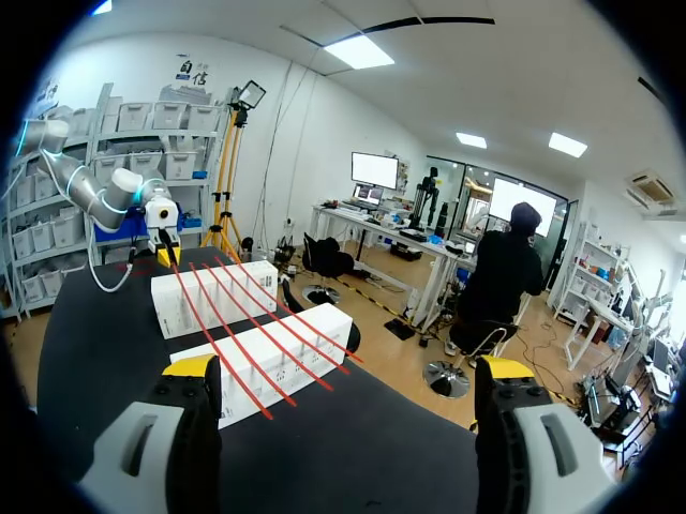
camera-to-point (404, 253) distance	395 cm
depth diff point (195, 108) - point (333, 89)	-146 cm
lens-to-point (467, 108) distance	237 cm
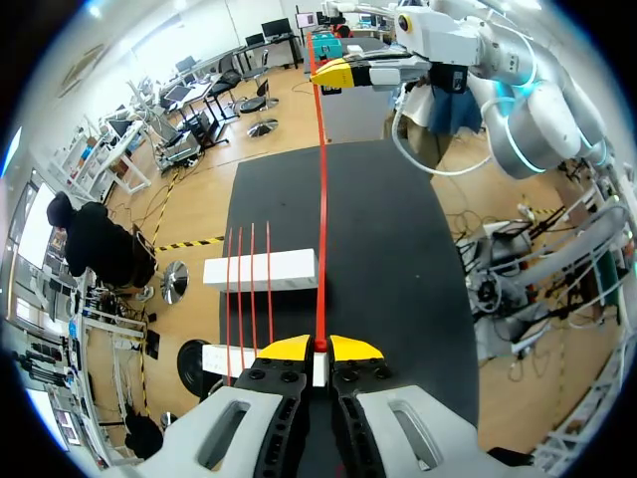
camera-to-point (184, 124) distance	196 cm
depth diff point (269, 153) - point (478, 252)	89 cm
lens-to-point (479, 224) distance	135 cm
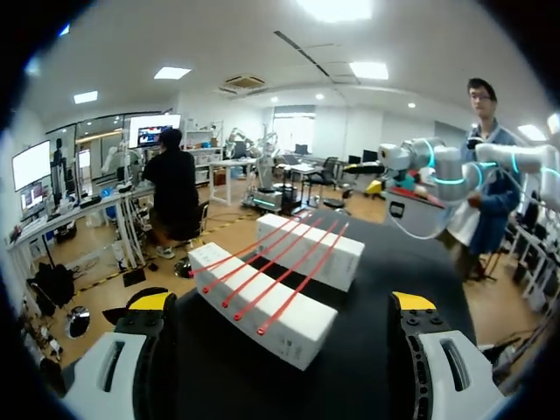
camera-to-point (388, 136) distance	408 cm
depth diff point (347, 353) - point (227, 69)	-230 cm
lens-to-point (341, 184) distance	288 cm
